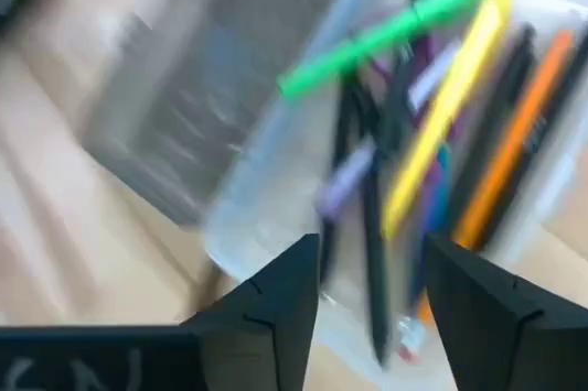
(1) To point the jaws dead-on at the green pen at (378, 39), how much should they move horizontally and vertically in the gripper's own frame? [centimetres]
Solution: 0.6 centimetres right, then 6.4 centimetres up
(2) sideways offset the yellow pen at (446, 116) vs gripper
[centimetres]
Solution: 3.8 centimetres right
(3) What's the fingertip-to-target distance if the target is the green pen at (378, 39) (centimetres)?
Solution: 11.3 centimetres
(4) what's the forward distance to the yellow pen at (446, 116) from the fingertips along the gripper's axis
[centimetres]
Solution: 7.9 centimetres
